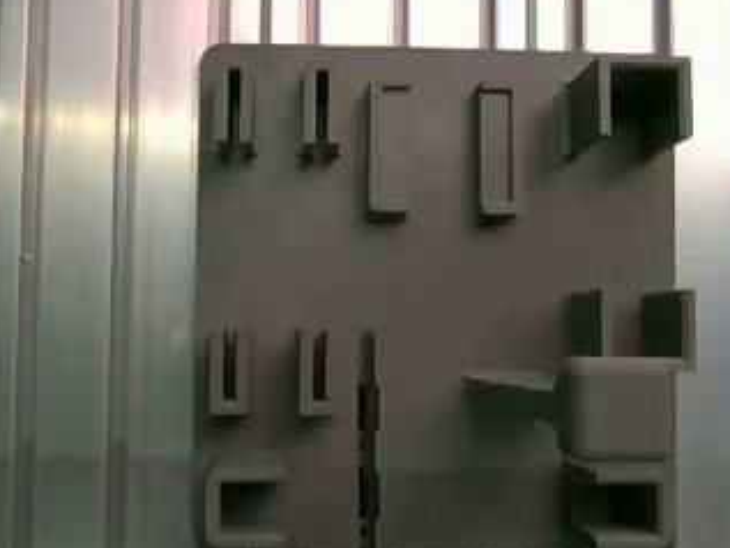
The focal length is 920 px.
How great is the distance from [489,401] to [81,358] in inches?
6.90

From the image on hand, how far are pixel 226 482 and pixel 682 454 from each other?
0.201 metres

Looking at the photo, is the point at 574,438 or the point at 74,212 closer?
the point at 574,438

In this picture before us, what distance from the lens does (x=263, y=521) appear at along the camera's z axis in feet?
1.189

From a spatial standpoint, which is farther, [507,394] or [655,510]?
[655,510]

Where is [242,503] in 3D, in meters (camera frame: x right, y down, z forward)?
(-0.050, 0.093, 0.364)

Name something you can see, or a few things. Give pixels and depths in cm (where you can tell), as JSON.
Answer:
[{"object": "ram", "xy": [365, 443]}, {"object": "fixture plate", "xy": [452, 210], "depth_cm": 39.8}]

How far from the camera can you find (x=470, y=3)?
41.4 centimetres

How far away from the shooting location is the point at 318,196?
394 mm

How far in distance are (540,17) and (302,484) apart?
23.1cm

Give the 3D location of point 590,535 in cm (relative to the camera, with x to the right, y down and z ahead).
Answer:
(8.8, 10.3, 35.8)

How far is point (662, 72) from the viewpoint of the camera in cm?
37.9

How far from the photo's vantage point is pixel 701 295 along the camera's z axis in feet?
1.350

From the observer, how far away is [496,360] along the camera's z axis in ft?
1.292

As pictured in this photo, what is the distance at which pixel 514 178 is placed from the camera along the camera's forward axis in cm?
39.0

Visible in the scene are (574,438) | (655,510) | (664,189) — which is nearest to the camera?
(574,438)

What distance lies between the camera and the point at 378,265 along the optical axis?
39.3cm

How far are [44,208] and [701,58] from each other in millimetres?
299
